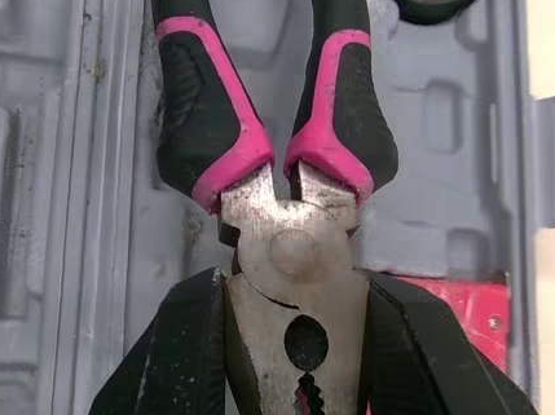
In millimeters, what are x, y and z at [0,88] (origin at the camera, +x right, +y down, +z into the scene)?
(-78, -33, 139)

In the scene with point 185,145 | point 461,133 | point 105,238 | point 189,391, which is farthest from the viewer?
point 461,133

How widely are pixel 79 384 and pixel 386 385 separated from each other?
0.253 ft

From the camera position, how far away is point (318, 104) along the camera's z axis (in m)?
0.105

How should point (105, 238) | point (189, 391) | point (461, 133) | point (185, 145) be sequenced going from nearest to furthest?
point (189, 391), point (185, 145), point (105, 238), point (461, 133)

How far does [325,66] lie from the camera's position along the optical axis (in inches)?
4.31

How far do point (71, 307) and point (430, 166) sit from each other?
0.372ft

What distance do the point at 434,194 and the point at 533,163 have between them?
0.030 m

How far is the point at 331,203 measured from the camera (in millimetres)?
99

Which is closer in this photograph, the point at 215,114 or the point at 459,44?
the point at 215,114

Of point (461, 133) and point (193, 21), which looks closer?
point (193, 21)

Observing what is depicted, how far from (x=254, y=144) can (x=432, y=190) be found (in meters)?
0.083

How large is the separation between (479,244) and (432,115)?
0.044m

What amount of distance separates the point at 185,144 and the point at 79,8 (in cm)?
6.1

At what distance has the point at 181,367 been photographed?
0.064 meters

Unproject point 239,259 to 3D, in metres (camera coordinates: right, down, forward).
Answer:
(-0.007, 0.009, 0.090)

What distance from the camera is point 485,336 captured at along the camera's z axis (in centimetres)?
14.2

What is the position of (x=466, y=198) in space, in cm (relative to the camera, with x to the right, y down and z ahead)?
(5.9, -0.3, 16.3)

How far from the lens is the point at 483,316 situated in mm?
143

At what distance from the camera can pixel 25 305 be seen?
0.126 m

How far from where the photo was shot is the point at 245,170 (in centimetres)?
9.7

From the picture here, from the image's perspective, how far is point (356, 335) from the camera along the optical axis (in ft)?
0.284

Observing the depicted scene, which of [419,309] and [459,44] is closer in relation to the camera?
[419,309]
